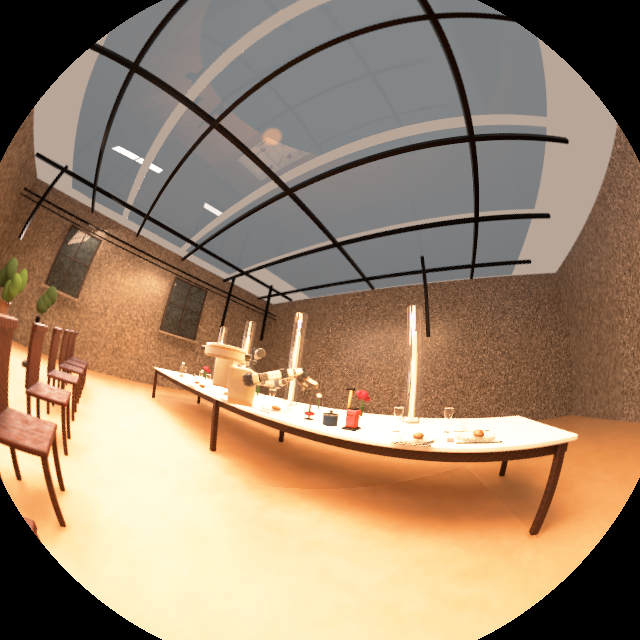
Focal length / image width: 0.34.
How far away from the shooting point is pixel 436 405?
5.376 metres

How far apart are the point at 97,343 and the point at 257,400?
18.963 ft

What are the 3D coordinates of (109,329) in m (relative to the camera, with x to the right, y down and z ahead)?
(-6.278, 0.283, 4.219)

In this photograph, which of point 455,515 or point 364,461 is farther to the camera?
point 364,461

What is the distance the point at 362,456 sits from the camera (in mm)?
2744

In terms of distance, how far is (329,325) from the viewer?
8.313 m

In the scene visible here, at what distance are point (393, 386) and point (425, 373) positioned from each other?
109.4 cm

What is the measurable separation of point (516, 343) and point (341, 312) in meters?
6.319

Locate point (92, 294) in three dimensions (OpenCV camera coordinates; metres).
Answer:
(-6.674, -0.748, 3.726)

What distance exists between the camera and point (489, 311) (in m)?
5.220

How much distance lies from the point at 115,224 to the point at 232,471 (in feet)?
25.336

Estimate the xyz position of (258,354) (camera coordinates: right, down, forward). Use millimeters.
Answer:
(-462, 259, 1559)

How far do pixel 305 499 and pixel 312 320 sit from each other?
758.3cm

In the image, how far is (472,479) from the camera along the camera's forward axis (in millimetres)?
1518

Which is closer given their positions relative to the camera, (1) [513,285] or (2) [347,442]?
(2) [347,442]

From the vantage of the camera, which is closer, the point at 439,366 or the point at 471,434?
the point at 471,434

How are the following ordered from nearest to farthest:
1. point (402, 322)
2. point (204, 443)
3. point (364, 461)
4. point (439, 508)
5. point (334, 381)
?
point (439, 508) < point (204, 443) < point (364, 461) < point (402, 322) < point (334, 381)

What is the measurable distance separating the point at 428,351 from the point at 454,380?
123.9 centimetres

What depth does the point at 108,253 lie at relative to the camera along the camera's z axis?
4.105 meters

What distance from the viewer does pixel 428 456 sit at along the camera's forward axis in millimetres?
1045

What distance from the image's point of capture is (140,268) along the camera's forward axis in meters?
5.143

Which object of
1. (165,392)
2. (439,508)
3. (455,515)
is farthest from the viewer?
(165,392)

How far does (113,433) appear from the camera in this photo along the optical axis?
139.1cm
